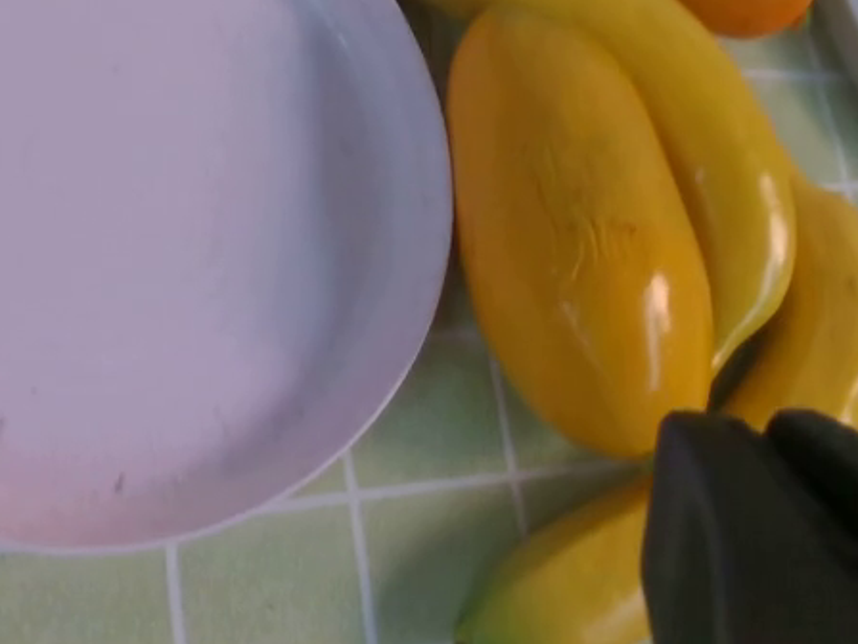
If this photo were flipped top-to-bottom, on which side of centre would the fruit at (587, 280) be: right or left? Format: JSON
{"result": "right"}

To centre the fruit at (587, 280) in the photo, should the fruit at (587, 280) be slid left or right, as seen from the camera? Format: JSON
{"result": "left"}

